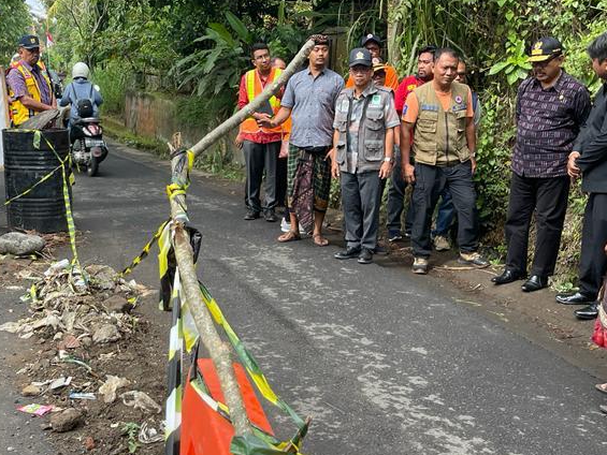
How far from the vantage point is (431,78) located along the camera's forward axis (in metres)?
7.22

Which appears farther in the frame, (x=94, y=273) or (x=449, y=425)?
(x=94, y=273)

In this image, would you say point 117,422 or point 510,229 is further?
point 510,229

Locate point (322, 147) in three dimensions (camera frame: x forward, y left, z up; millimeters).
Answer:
(7402, -172, 743)

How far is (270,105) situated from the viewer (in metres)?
8.39

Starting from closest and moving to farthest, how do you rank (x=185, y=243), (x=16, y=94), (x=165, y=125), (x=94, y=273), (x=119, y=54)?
(x=185, y=243) → (x=94, y=273) → (x=16, y=94) → (x=165, y=125) → (x=119, y=54)

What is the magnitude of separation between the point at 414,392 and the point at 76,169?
8.87 meters

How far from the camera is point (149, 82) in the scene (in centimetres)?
1752

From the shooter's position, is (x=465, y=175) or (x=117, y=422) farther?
(x=465, y=175)

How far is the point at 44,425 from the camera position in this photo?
12.1 ft

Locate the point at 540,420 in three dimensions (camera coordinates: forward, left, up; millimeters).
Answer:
(4061, -1198, -982)

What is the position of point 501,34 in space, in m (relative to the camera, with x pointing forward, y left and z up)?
(7.51, -1.80, 1.77)

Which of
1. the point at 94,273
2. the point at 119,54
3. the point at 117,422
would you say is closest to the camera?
the point at 117,422

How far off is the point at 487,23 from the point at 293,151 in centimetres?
216

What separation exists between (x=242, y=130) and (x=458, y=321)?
4.03 metres

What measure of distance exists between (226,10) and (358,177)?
685cm

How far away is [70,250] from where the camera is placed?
701cm

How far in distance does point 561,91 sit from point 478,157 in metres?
1.30

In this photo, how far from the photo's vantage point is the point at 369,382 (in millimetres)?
4433

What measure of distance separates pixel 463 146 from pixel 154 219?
3.61 metres

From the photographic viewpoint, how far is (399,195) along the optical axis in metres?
7.64

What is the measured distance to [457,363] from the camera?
478cm

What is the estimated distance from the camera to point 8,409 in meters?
3.83
